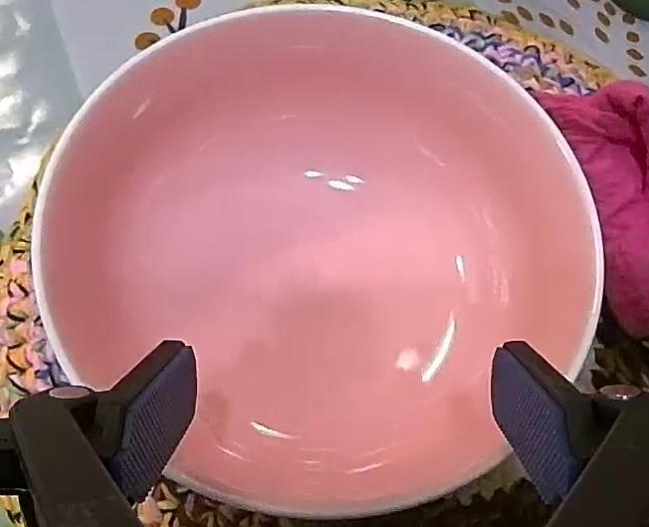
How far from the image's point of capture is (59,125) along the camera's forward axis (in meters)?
0.303

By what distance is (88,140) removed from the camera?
0.209 m

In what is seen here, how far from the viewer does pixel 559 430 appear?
0.098 metres

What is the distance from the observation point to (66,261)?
20.1cm

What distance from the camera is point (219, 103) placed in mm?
240

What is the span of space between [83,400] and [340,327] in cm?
15.6

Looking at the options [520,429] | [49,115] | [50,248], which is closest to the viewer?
[520,429]

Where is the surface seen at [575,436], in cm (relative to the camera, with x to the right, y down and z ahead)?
(3.3, 2.4, 9.4)

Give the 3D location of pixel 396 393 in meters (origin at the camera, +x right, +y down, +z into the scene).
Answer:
(0.023, 0.041, 0.236)

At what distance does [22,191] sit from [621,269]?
23.4cm

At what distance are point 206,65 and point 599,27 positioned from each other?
260 millimetres

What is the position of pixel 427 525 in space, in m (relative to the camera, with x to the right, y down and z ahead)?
(0.035, 0.093, 0.251)

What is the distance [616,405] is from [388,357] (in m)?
0.152

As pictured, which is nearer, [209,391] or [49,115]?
[209,391]

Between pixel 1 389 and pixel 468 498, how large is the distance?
0.171m

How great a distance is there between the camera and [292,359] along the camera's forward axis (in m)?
0.246

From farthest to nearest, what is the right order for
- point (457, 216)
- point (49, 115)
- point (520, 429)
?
point (49, 115)
point (457, 216)
point (520, 429)

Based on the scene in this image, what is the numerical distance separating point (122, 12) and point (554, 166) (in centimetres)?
22.4

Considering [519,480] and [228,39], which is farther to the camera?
[519,480]

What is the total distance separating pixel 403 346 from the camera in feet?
0.799

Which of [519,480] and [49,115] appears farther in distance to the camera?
[49,115]

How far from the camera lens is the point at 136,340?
22.0 cm

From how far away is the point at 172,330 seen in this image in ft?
0.777
